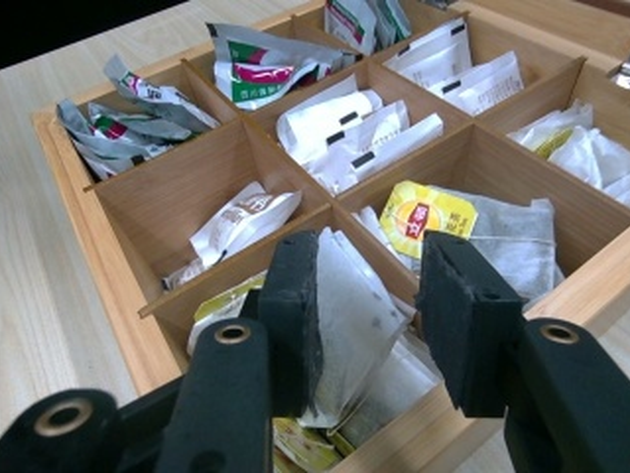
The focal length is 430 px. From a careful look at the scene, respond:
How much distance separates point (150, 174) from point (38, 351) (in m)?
0.11

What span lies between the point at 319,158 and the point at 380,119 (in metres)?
0.04

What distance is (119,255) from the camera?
0.485ft

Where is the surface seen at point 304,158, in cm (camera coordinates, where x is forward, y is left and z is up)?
(18.9, 0.5, 3.4)

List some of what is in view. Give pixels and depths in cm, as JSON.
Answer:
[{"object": "white tea bag", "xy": [355, 312], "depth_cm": 11.7}]

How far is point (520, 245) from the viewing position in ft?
0.48

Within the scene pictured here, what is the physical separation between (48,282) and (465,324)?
0.801 ft

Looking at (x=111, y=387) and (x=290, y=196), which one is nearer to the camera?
(x=290, y=196)

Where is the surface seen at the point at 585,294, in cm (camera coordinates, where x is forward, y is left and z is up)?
(11.5, -7.5, -1.6)

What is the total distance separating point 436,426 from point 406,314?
0.04 meters

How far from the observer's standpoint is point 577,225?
14.7 centimetres

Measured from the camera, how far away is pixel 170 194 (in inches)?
7.54

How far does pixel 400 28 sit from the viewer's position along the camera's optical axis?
0.22 m

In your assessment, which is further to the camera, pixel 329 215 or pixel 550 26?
pixel 550 26

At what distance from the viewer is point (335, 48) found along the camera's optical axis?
224mm

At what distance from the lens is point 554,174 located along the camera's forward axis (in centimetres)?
14.6

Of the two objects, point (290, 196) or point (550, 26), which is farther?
point (550, 26)

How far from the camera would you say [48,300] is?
0.23 meters
